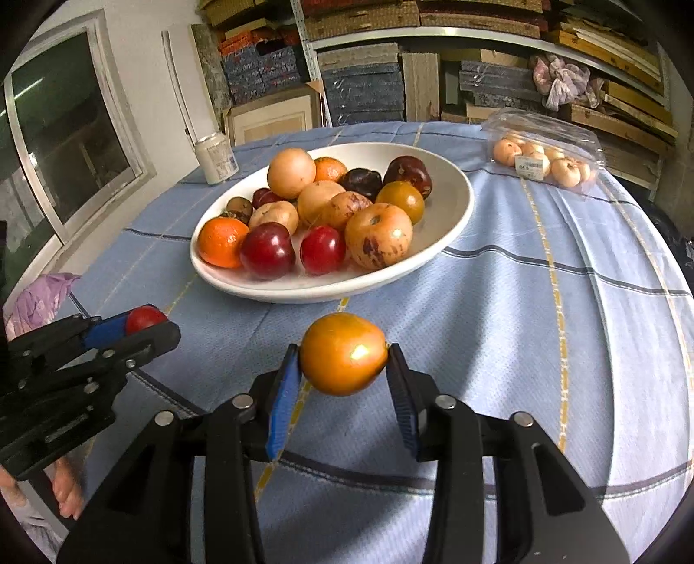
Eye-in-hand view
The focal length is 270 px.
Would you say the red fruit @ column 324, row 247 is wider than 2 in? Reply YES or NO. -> NO
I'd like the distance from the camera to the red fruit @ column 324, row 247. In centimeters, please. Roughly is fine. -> Approx. 17 cm
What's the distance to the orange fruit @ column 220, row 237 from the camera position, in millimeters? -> Approx. 179 mm
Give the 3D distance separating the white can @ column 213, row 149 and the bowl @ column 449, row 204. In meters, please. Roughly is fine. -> Approx. 0.38 m
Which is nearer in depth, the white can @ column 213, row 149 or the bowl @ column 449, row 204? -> The bowl
